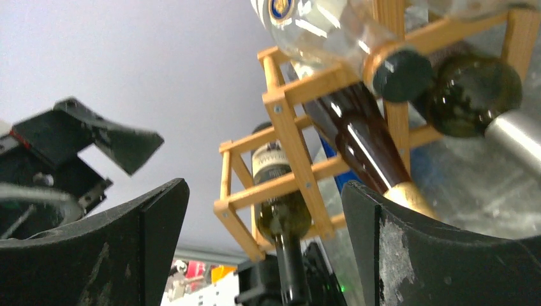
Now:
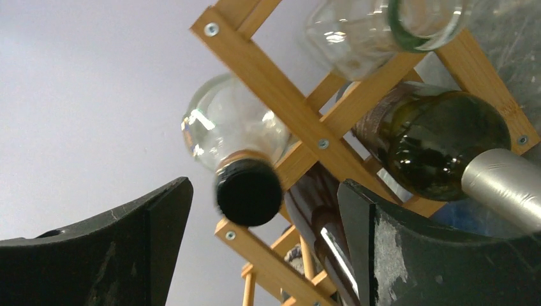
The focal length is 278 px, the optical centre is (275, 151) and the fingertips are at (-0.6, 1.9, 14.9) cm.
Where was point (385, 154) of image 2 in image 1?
[428, 91]
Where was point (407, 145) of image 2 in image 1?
[451, 88]
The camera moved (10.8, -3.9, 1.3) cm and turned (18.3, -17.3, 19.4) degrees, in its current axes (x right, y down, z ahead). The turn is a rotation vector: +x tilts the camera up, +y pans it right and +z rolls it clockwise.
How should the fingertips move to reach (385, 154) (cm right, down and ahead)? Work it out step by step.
In image 1: (428, 91)
Lens distortion: small
Corrected for the turn = (428, 91) rotated by (-18.3, 17.3, -19.4) degrees = (528, 105)
Disparity in x = 528 − 385 = 143 px
Pixels from centre = 528 − 275 = 253 px
Depth = (focal length × move right − pixels from centre × move ahead) ÷ disparity = (278 × 10.8 − 253 × 1.3) ÷ 143 = (3002.4 − 328.9) ÷ 143 = 2673.5 ÷ 143 = 18.7 cm
Right of the camera = (x − centre x) × depth ÷ focal length = (385 − 275) × 18.7 ÷ 278 = 7.4 cm
Down from the camera = (y − centre y) × depth ÷ focal length = (154 − 151) × 18.7 ÷ 278 = 0.2 cm
Offset = (right, down, depth) − fingertips = (7.4, 0.2, 18.7) − (-0.6, 1.9, 14.9) = (8.0, -1.7, 3.8) cm
Between the fingers? no
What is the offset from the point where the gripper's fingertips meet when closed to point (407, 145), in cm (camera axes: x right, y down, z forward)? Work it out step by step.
In image 1: (451, 88)
Lens distortion: small
Corrected for the turn = (451, 88) rotated by (-18.3, 17.3, -19.4) degrees = (556, 90)
Disparity in x = 556 − 407 = 149 px
Pixels from centre = 556 − 275 = 281 px
Depth = (focal length × move right − pixels from centre × move ahead) ÷ disparity = (278 × 10.8 − 281 × 1.3) ÷ 149 = (3002.4 − 365.3) ÷ 149 = 2637.1 ÷ 149 = 17.7 cm
Right of the camera = (x − centre x) × depth ÷ focal length = (407 − 275) × 17.7 ÷ 278 = 8.4 cm
Down from the camera = (y − centre y) × depth ÷ focal length = (145 − 151) × 17.7 ÷ 278 = -0.4 cm
Offset = (right, down, depth) − fingertips = (8.4, -0.4, 17.7) − (-0.6, 1.9, 14.9) = (9.0, -2.3, 2.8) cm
Between the fingers? no
